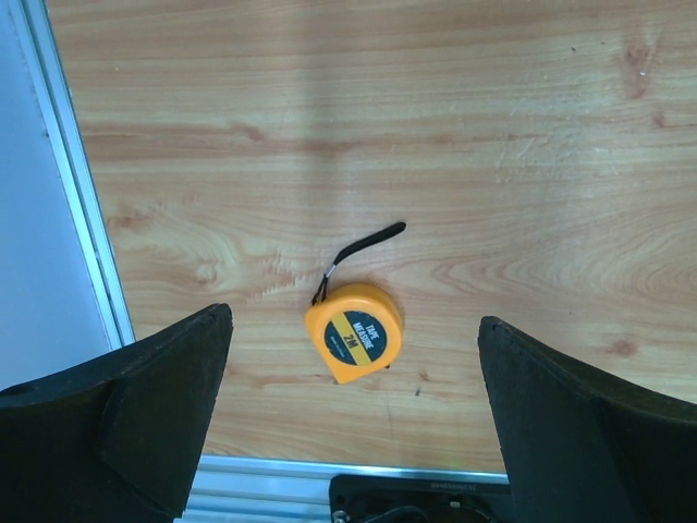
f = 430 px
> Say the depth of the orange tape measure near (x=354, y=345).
It's 277 mm away.
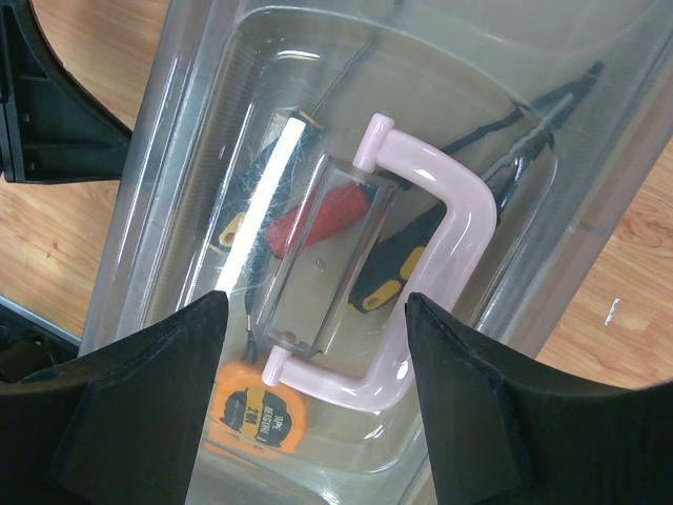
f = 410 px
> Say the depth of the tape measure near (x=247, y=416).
It's 235 mm away.
